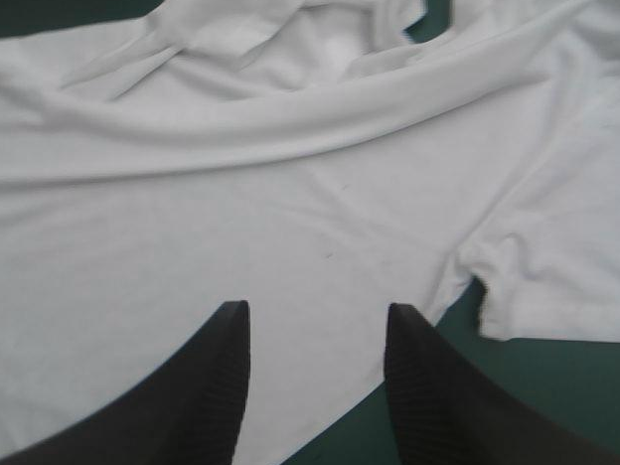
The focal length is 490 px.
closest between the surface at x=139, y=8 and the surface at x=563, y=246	the surface at x=563, y=246
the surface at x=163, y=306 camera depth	38.0 cm
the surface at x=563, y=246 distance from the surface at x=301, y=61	23.5 cm
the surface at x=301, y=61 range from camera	38.2 cm
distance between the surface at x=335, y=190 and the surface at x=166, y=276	14.6 cm
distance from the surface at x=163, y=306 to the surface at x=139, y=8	25.6 cm
